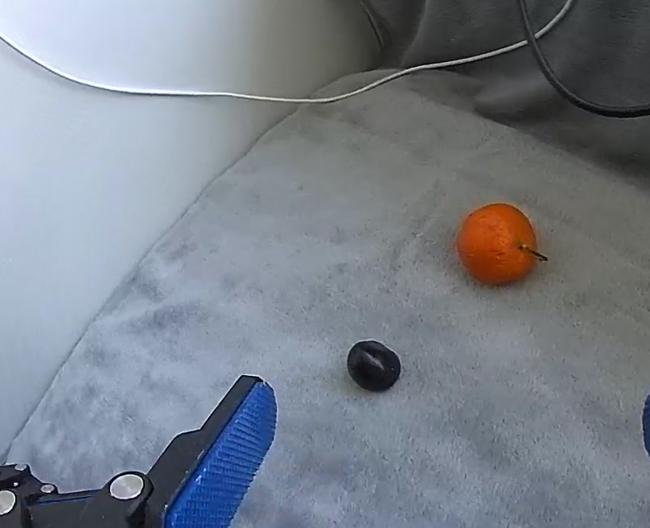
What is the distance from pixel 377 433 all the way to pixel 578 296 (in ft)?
0.360

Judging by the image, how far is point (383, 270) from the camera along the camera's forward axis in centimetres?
25.4

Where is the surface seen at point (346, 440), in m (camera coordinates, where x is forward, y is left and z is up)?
(0.217, -0.007, -0.080)

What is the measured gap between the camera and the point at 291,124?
1.167 ft

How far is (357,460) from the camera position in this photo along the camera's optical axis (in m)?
0.210

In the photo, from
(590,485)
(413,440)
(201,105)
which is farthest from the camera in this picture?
(201,105)

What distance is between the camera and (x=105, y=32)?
0.875 ft

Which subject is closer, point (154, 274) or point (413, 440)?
point (413, 440)

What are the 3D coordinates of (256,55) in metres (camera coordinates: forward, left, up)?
(0.336, 0.056, 0.148)

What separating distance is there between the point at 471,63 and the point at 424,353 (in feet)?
0.656

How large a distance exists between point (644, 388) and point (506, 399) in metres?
0.059

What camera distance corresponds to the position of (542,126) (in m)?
0.276

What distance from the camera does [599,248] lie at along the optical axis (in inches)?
8.06

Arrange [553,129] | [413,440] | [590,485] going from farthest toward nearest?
[553,129]
[413,440]
[590,485]

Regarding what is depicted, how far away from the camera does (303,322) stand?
262mm

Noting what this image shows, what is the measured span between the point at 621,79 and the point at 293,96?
0.791 feet

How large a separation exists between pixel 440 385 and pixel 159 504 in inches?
6.26

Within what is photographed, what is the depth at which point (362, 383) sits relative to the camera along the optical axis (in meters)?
0.220

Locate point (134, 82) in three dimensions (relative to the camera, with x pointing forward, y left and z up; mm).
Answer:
(297, 132, 115)

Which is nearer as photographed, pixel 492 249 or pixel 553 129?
pixel 492 249

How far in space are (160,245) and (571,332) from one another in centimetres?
28.2

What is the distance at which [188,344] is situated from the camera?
0.291m

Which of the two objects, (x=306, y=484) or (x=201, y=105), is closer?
(x=306, y=484)
